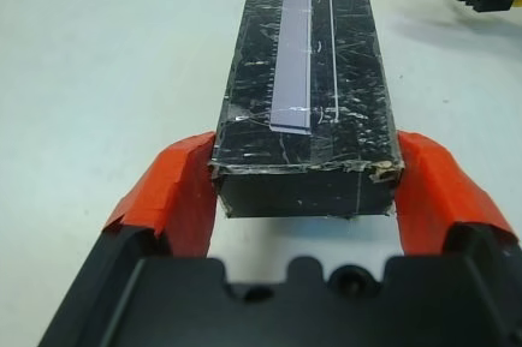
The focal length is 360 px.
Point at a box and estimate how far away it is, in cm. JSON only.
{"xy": [307, 145], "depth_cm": 10.8}
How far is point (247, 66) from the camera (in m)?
0.131
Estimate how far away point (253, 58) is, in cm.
13.4
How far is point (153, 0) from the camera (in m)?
0.241
